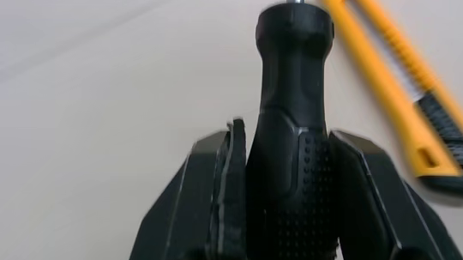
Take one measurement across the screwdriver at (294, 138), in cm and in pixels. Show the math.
Physical span ≈ 1.9 cm
Edges: (254, 138), (327, 138)
Span in the image = 327 - 254 = 73 px
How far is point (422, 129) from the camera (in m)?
0.162
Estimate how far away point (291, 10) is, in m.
0.094
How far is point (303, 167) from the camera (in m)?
0.081
